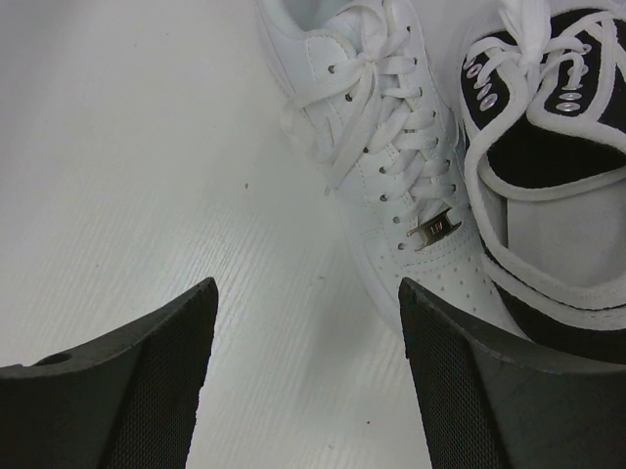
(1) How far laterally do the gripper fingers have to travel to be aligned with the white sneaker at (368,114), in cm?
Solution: Approximately 2.8 cm right.
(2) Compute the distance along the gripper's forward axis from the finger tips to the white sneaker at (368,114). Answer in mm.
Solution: 69 mm along the approach axis.
